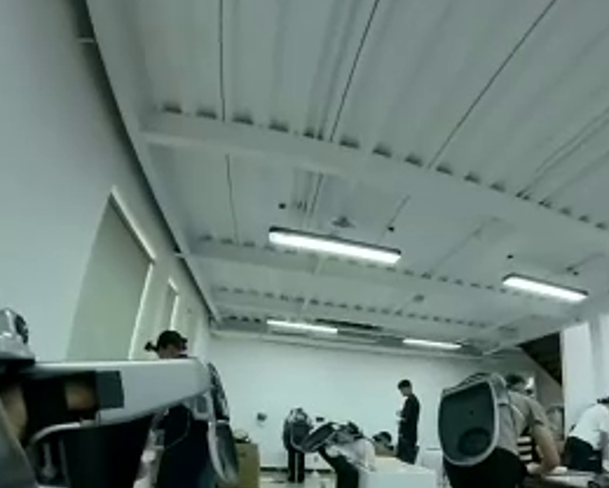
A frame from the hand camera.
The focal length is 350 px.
Q1. What depth would a depth sensor at the camera report for point column 551, row 287?
A1. The camera sees point column 551, row 287 at a depth of 3.22m.

Q2. How far away does point column 525, row 214 sit from the point where this was shot?
A2. From the look of it, point column 525, row 214 is 2.57m from the camera.

Q3. What's the camera depth reading for point column 596, row 339?
A3. Point column 596, row 339 sits 3.92m from the camera.

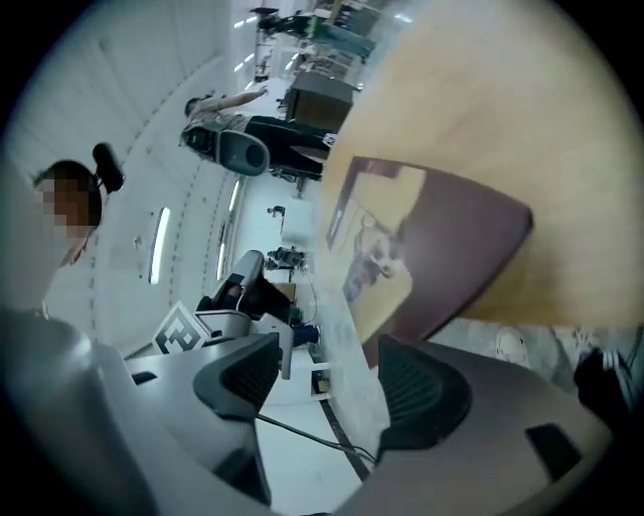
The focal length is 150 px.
Q4. What depth would a depth sensor at the camera report for point column 216, row 141?
A4. The camera sees point column 216, row 141 at a depth of 0.80m.

Q5. How far away does point column 214, row 276 sit from the point where this was shot?
A5. From the look of it, point column 214, row 276 is 4.66m from the camera.

Q6. What's the camera depth reading for point column 327, row 325?
A6. Point column 327, row 325 sits 1.73m from the camera.

